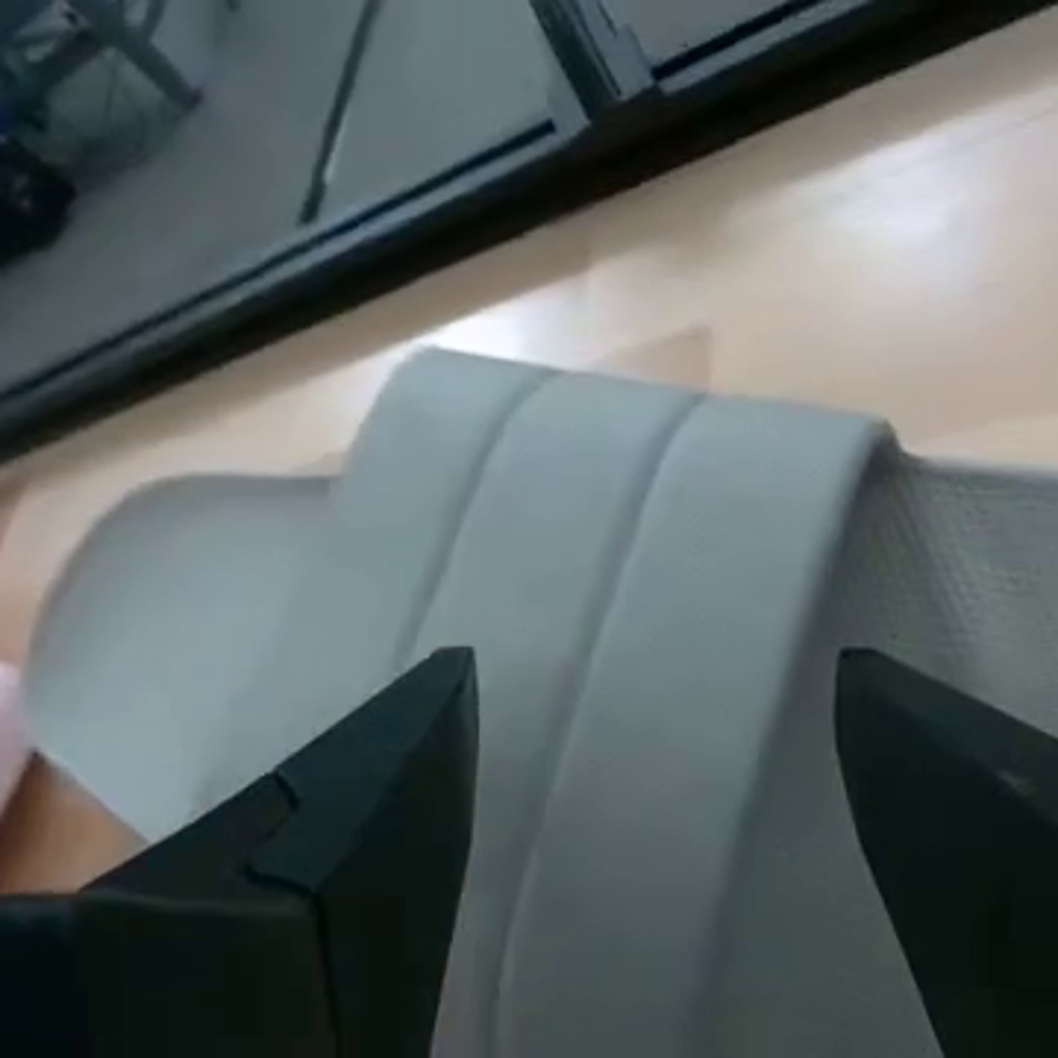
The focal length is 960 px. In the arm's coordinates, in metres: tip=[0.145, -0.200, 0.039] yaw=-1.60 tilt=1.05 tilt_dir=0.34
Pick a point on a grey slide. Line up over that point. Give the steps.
Grey slide: at (656, 539)
Where the gripper would land: (681, 683)
Gap right in the image ≈ 0.002 m
Gap up in the image ≈ 0.015 m
Image right, in the arm's axes = (cos(yaw), sin(yaw)) = (cos(-1.60), sin(-1.60)) = (-0.029, -1.000)
Image up, in the arm's axes = (-sin(yaw), cos(yaw)) = (1.000, -0.029)
Move = gap right * image right + gap up * image up = 0.002 * (-0.029, -1.000) + 0.015 * (1.000, -0.029) = (0.015, -0.002) m
Goal = tip + move = (0.145, -0.200) + (0.015, -0.002) = (0.160, -0.202) m
Distance to move = sqrt(0.015^2 + (-0.002)^2) = 0.015 m
Lined up already (within 0.02 m)? 0.015 < 0.02, so yes
